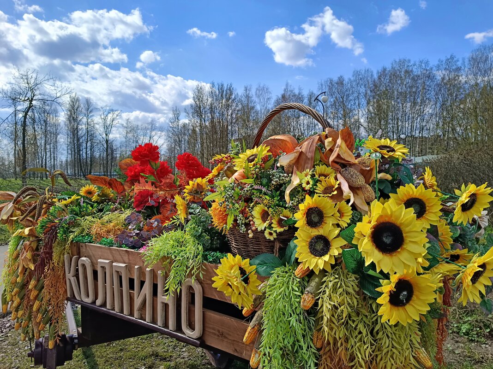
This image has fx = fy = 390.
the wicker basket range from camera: 1.26 m
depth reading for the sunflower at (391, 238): 0.96 m
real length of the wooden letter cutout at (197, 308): 0.22 m
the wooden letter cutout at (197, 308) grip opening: 0.07 m
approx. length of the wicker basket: 0.54 m
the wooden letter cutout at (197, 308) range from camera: 1.41 m
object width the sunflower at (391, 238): 0.18 m
